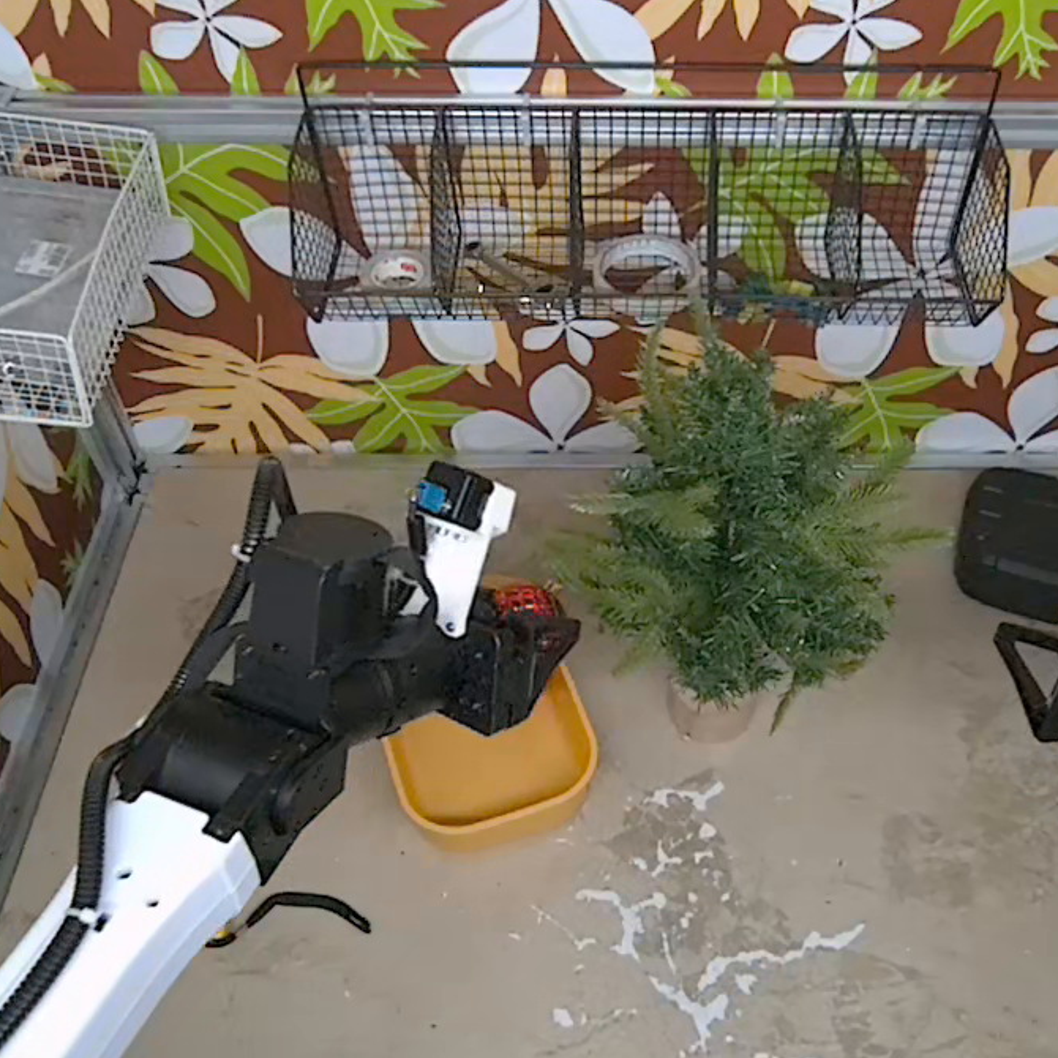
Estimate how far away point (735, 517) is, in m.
0.810
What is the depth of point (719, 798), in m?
0.983
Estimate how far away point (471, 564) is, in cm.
65.3
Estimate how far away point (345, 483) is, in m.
1.235
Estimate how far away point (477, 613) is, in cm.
64.9
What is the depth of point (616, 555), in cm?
82.2
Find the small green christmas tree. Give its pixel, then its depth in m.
(722, 480), 0.780 m
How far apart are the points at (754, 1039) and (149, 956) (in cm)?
52.2
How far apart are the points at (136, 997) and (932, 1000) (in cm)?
61.8
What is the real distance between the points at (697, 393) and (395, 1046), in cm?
52.6
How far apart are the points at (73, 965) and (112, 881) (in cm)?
3.8
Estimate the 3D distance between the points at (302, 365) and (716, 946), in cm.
69.8
